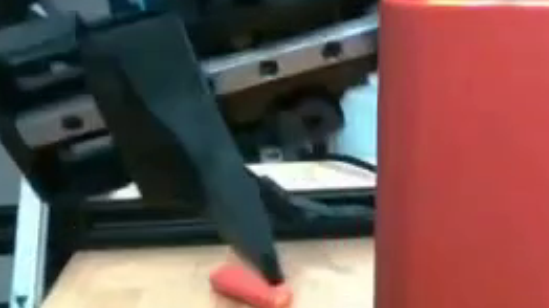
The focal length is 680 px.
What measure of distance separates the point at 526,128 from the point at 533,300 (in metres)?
0.022

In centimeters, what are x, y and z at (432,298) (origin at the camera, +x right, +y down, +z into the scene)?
(2.0, 1.8, 8.2)

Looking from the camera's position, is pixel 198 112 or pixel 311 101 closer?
pixel 198 112

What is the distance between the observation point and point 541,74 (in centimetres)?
7.5

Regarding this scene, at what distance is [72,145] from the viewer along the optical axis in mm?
219

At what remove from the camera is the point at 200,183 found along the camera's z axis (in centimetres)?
16.0

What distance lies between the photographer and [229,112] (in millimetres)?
220

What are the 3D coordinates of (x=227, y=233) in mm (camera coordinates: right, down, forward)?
(-10, 18, 151)

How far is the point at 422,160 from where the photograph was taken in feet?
0.260

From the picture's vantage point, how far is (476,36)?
0.075 m

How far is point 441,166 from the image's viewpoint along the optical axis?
0.259 ft

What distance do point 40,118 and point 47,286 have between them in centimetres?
47.7

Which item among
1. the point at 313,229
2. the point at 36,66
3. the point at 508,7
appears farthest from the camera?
the point at 313,229

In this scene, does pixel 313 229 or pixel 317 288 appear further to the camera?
pixel 313 229

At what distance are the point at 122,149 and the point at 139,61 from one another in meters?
0.033

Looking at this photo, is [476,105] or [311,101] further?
[311,101]

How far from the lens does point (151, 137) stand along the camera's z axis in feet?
0.628

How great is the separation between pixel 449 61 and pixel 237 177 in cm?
8.6

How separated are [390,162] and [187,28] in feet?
0.426

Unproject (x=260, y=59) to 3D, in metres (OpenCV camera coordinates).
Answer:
(-0.003, -0.027, 0.203)

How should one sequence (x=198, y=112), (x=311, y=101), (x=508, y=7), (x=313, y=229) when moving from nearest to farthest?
(x=508, y=7) → (x=198, y=112) → (x=311, y=101) → (x=313, y=229)

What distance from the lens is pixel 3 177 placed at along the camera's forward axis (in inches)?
118.80

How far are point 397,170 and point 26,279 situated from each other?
0.588 meters
